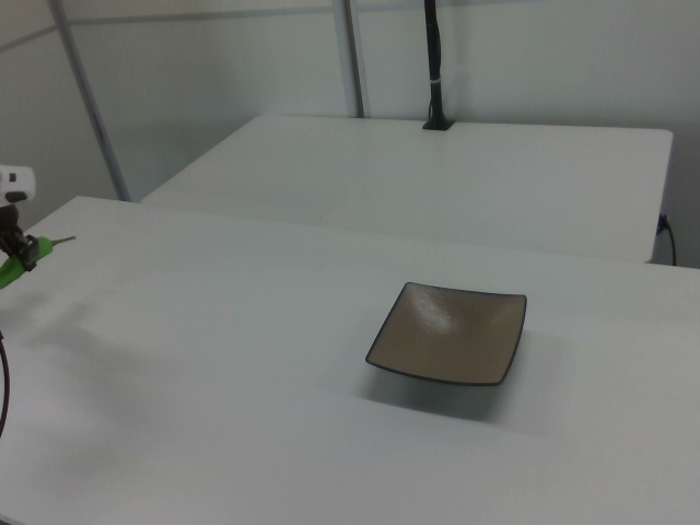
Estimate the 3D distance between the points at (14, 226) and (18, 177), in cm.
9.8
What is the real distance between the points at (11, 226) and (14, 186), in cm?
9.2
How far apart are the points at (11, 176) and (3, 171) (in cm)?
1.8
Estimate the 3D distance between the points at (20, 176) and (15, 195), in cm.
3.7
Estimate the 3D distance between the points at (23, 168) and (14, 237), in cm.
12.7
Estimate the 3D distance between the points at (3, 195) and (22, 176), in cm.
4.7
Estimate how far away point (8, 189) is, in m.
1.108
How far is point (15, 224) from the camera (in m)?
1.178
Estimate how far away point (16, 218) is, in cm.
118.0
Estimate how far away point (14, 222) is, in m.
1.175
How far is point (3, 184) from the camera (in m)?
1.111
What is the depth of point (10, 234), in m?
1.178
